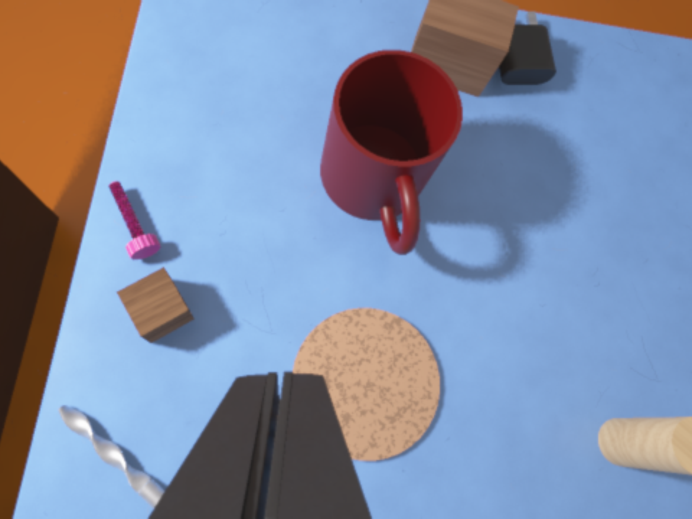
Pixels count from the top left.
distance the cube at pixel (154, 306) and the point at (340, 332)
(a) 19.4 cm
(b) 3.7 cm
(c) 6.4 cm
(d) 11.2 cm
d
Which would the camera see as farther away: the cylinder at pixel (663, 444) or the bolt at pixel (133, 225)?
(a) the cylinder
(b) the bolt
b
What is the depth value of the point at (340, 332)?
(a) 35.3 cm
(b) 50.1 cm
a
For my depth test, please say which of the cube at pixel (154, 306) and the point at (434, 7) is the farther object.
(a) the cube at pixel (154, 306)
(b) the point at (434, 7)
b
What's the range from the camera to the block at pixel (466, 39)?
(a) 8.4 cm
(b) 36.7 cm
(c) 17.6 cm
b
